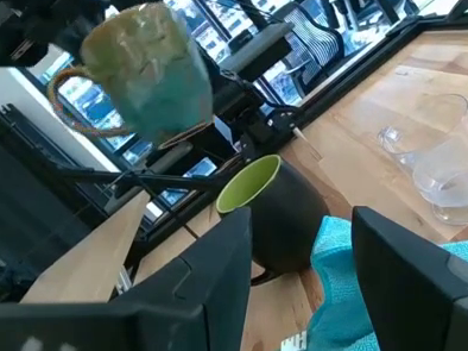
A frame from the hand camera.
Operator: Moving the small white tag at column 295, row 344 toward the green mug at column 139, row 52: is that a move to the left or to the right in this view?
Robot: left
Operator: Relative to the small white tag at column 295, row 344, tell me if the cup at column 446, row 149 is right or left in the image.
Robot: right
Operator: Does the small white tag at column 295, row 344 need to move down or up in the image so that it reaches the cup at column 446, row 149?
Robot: up
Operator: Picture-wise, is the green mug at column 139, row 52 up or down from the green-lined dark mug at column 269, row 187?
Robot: up
